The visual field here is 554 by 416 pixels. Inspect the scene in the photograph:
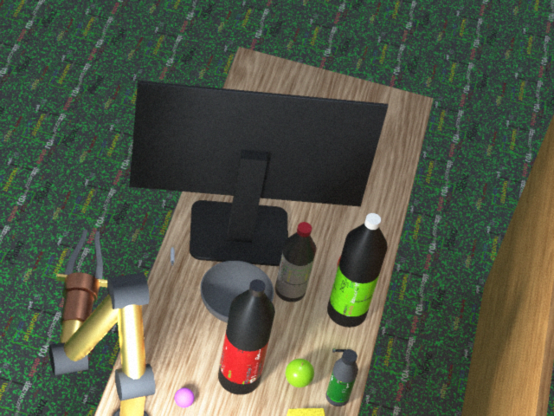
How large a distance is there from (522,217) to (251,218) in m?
0.838

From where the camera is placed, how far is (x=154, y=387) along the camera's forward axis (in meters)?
2.594

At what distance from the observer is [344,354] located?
275.0 centimetres

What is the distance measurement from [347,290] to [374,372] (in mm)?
884

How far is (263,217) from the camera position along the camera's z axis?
10.294ft

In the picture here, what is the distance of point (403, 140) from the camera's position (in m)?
3.370

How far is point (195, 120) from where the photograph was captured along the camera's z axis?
2.826 m

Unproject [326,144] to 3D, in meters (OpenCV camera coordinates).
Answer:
(0.104, -0.132, 2.882)

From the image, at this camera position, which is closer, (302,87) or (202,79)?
(302,87)

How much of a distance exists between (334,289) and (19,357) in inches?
41.85

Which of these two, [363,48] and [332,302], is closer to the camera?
[332,302]

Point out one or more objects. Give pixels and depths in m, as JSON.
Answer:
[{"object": "ball", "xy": [184, 397], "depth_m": 2.765}]

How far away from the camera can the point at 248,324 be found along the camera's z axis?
2653 mm

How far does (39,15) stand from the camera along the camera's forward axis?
4460mm

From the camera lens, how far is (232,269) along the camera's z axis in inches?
117.85

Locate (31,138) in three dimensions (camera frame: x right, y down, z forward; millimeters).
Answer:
(-729, -207, 4109)

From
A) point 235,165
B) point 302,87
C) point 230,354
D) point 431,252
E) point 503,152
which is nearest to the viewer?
point 230,354

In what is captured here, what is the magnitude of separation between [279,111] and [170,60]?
1656mm
